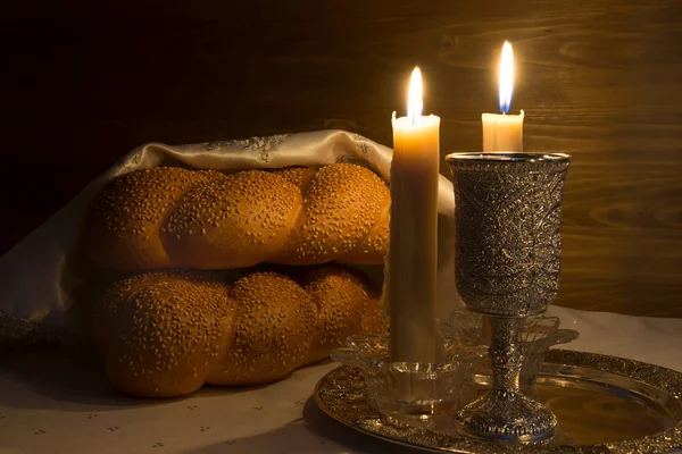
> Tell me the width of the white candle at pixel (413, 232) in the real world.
2.2 cm.
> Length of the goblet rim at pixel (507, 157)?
6.0 cm.
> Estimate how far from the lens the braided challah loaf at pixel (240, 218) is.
77.7 cm.
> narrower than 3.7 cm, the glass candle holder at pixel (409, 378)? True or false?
False.
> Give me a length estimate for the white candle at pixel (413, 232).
14.7 cm.
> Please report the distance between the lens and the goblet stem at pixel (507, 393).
68.1 cm.
